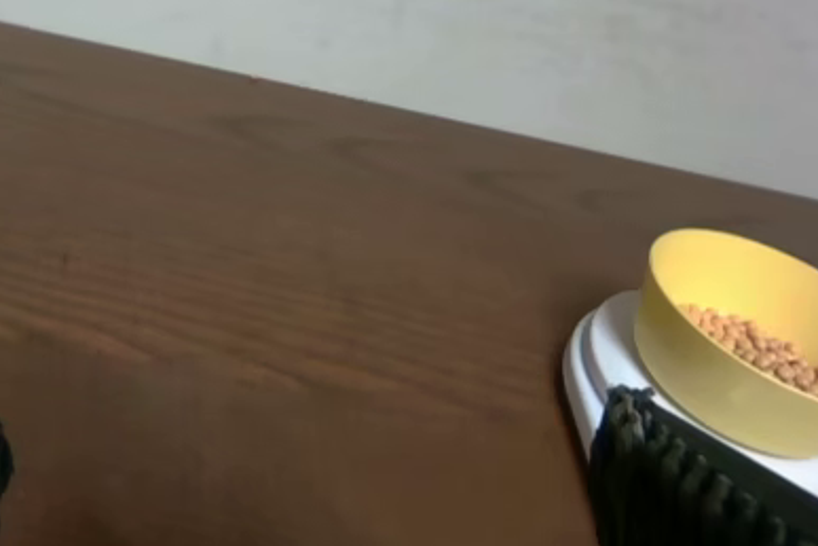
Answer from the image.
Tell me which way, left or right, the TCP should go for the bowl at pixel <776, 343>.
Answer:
right
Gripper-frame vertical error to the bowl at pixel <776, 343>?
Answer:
down by 144 mm
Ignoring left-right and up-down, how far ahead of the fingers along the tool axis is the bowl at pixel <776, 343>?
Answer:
206 mm
